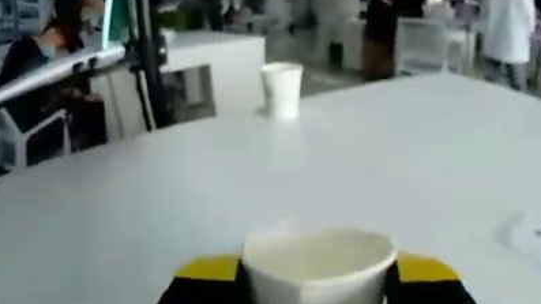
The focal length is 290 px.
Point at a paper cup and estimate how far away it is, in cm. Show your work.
Position in the image: (282, 78)
Endpoints: (282, 63), (282, 117)
Size in pixels = 117 - 63 = 54 px
True size ~ 9.0 cm
Depth = focal length * true size / size in pixels = 290 * 9.0 / 54 = 48.3 cm
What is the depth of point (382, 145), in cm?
38.6
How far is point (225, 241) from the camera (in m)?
0.221
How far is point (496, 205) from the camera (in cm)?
25.1
